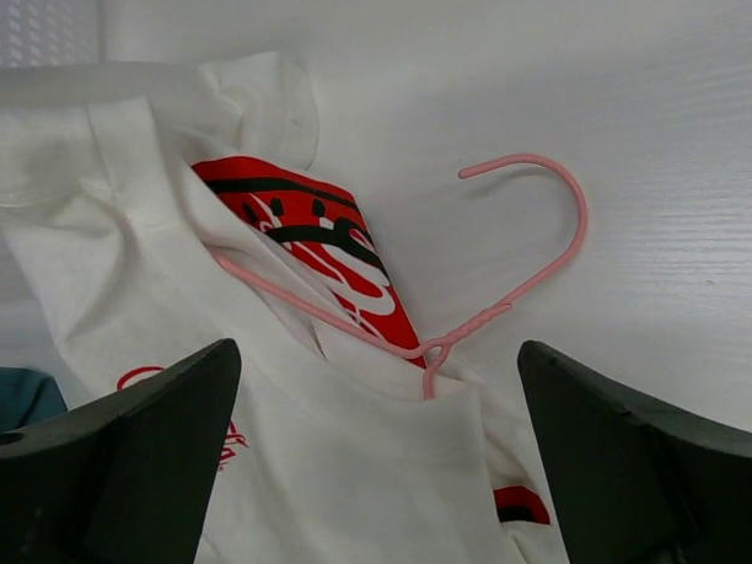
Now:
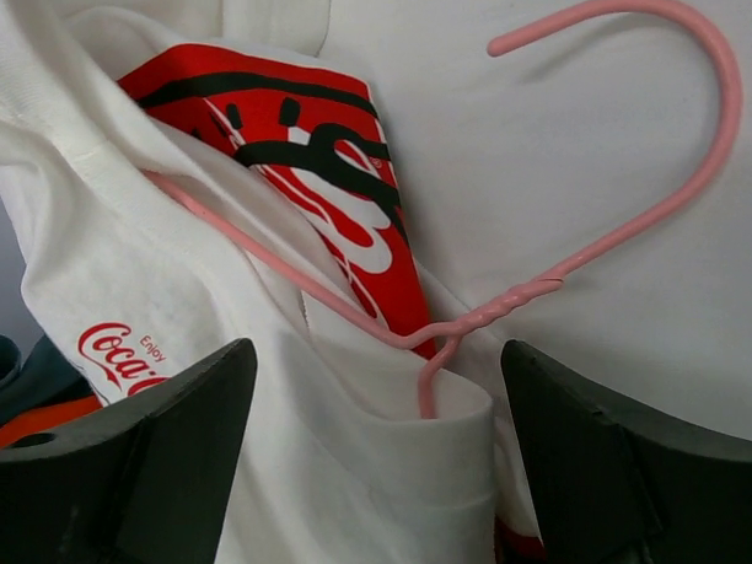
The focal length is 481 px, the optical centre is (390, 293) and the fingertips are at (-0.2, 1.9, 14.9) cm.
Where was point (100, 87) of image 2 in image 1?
[186, 179]
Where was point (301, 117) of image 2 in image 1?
[326, 211]
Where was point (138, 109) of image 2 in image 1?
[212, 197]
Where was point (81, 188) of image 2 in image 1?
[134, 255]
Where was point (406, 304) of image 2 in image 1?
[405, 334]
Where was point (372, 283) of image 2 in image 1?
[380, 321]
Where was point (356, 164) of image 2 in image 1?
[364, 244]
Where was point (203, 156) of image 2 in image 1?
[256, 232]
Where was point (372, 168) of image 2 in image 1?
[372, 248]
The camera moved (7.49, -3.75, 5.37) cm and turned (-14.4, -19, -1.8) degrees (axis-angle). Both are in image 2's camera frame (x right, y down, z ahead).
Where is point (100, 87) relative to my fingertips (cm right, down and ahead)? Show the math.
In image 1: (186, 179)
Lens distortion: small
Corrected for the turn = (186, 179) rotated by (14.4, 19, 1.8) degrees = (352, 51)
Shift in x = 352 - 100 = 252 px
Pixels from centre = 352 - 390 = -38 px
Depth = (focal length * move right - pixels from centre * move ahead) / shift = (481 * 7.49 - (-38) * 5.37) / 252 = (3602.69 - (-204.06)) / 252 = 3806.75 / 252 = 15.1 cm
Right of the camera = (x - centre x) * depth / focal length = (100 - 390) * 15.1 / 481 = -9.1 cm
Down from the camera = (y - centre y) * depth / focal length = (87 - 293) * 15.1 / 481 = -6.5 cm
From the fingertips = (right, down, depth) - fingertips = (-9.1, -6.5, 15.1) - (-0.2, 1.9, 14.9) = (-8.9, -8.4, 0.2) cm
Between the fingers? no
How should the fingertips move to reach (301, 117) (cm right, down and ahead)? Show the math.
In image 1: (326, 211)
Lens distortion: small
Corrected for the turn = (326, 211) rotated by (14.4, 19, 1.8) degrees = (494, 75)
Shift in x = 494 - 301 = 193 px
Pixels from centre = 494 - 390 = 104 px
Depth = (focal length * move right - pixels from centre * move ahead) / shift = (481 * 7.49 - 104 * 5.37) / 193 = (3602.69 - 558.48) / 193 = 3044.21 / 193 = 15.8 cm
Right of the camera = (x - centre x) * depth / focal length = (301 - 390) * 15.8 / 481 = -2.9 cm
Down from the camera = (y - centre y) * depth / focal length = (117 - 293) * 15.8 / 481 = -5.8 cm
From the fingertips = (right, down, depth) - fingertips = (-2.9, -5.8, 15.8) - (-0.2, 1.9, 14.9) = (-2.7, -7.7, 0.9) cm
Between the fingers? no
